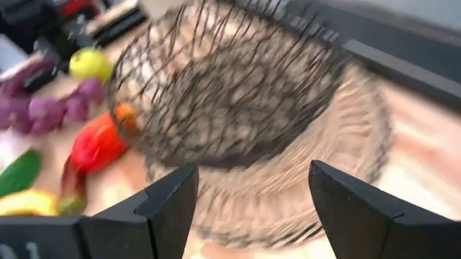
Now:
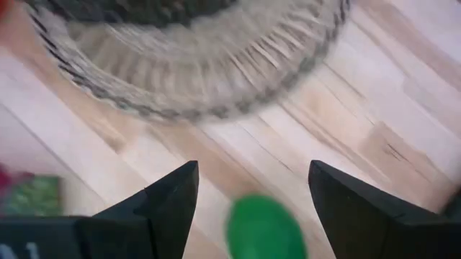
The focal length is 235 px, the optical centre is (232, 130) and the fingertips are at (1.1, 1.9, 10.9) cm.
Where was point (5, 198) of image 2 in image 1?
out of view
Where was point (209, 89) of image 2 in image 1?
[261, 216]
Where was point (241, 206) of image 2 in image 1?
out of view
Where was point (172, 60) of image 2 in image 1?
[232, 190]
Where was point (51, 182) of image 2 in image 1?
out of view
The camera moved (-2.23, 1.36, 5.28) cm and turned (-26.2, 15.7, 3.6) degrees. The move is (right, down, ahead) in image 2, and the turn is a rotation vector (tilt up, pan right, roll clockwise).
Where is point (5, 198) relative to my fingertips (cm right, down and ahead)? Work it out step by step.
Match in image 1: out of view, so can't triangulate
Depth by eye ≈ 20.4 cm
Right of the camera ≈ -19.9 cm
Down from the camera ≈ 6.0 cm
From the fingertips = (right, down, depth) - fingertips = (-19.9, 6.0, 20.4) - (1.1, 1.9, 10.9) = (-21.0, 4.1, 9.5) cm
Between the fingers? no
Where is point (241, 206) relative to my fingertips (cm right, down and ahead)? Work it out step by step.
Match in image 1: out of view, so can't triangulate
Depth by eye ≈ 22.1 cm
Right of the camera = (x - centre x) · depth / focal length = (241 - 232) · 22.1 / 235 = 0.8 cm
Down from the camera = (y - centre y) · depth / focal length = (206 - 130) · 22.1 / 235 = 7.1 cm
From the fingertips = (right, down, depth) - fingertips = (0.8, 7.1, 22.1) - (1.1, 1.9, 10.9) = (-0.3, 5.2, 11.2) cm
Between the fingers? no
